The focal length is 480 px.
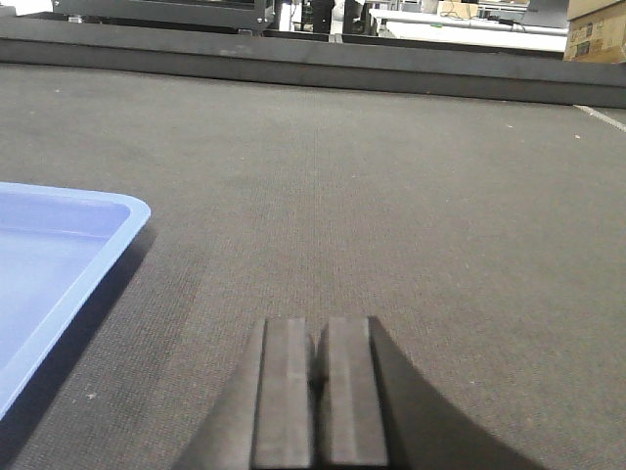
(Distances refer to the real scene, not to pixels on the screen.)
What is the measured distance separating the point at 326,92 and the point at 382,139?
0.820ft

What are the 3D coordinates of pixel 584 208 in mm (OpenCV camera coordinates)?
(296, -12, 517)

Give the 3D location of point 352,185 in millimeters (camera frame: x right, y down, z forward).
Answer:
(45, -38, 530)

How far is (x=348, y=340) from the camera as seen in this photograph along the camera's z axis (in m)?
0.10

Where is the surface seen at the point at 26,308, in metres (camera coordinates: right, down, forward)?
(-0.183, 0.057, 0.304)

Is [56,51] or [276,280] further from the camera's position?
[56,51]

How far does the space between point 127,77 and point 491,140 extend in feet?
2.07

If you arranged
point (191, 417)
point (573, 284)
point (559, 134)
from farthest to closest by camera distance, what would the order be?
point (559, 134) > point (573, 284) > point (191, 417)

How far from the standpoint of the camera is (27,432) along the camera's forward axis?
0.771 feet

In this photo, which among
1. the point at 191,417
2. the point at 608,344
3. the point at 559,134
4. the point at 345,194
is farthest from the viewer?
the point at 559,134

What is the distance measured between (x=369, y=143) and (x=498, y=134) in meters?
0.22

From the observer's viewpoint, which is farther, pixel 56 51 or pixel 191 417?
pixel 56 51

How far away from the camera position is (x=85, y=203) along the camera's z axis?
38.5 centimetres

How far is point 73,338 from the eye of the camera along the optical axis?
0.29 metres

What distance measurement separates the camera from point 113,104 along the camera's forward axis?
0.72m

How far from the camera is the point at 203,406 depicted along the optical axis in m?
0.26

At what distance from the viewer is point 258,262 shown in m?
0.38

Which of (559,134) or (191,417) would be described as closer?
(191,417)

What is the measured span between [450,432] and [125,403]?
0.724 ft

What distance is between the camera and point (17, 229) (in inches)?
14.82

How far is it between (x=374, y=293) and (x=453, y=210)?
0.18 meters

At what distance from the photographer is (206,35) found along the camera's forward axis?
875 mm

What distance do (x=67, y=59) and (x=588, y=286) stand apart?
88.7 cm
